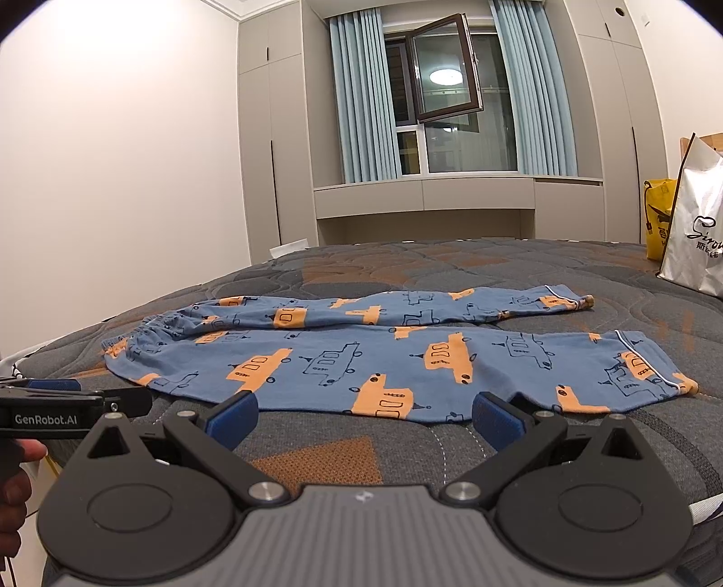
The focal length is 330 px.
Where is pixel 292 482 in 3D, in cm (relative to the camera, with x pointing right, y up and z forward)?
(-4.0, -9.1, 16.4)

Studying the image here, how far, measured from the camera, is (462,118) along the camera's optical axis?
2436mm

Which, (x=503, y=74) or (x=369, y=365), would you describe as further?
(x=503, y=74)

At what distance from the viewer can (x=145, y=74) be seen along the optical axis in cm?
121.7

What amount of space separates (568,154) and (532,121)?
1.160ft

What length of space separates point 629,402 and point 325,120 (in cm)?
254.5

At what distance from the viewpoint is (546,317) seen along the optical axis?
0.400 metres

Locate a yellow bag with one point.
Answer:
(660, 217)

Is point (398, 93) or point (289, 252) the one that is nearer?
point (289, 252)

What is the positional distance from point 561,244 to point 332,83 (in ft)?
7.172

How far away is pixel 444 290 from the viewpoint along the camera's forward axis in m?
0.596

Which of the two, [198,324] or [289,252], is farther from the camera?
[289,252]

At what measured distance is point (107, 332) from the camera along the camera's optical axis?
19.43 inches

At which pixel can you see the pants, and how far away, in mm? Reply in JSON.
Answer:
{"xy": [384, 357], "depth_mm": 321}

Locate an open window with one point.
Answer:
(445, 68)

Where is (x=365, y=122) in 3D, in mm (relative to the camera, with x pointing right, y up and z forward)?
(1, 1467, 2263)

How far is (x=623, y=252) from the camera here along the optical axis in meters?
0.952

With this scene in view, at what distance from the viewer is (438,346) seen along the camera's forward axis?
0.320m

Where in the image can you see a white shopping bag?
[698,235]

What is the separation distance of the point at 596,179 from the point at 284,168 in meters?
2.026

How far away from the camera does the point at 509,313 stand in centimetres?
40.4
